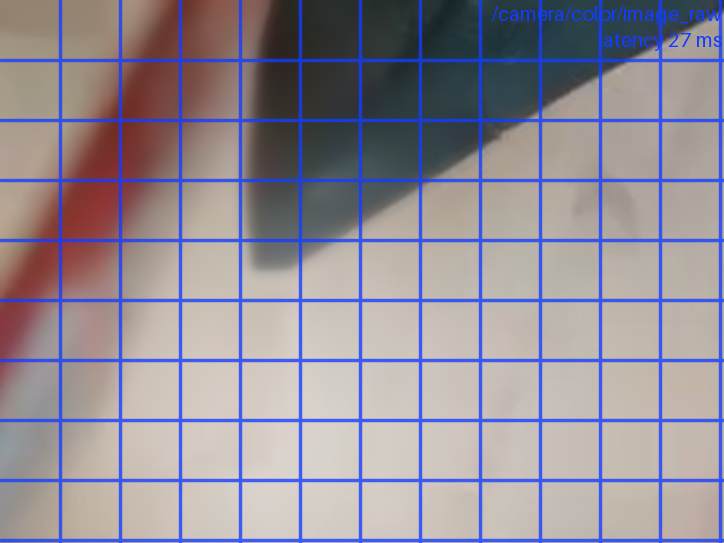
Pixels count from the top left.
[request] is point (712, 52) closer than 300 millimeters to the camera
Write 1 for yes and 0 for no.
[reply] 1
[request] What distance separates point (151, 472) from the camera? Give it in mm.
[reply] 275
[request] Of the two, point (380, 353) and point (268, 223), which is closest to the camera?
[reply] point (268, 223)
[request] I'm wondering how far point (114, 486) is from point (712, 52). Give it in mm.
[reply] 166
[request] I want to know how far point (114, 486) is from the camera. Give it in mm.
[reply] 278
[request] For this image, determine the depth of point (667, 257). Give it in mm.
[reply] 229
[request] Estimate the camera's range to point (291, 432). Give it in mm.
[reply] 262
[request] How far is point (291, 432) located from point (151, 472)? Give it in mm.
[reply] 40
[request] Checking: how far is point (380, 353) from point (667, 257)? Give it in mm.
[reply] 59
